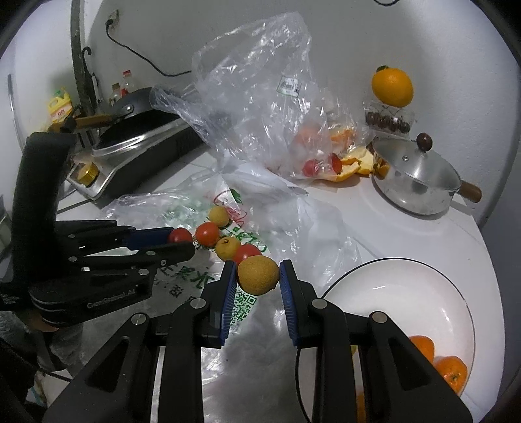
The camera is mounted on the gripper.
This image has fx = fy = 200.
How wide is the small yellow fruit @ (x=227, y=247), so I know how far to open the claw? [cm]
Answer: About 2 cm
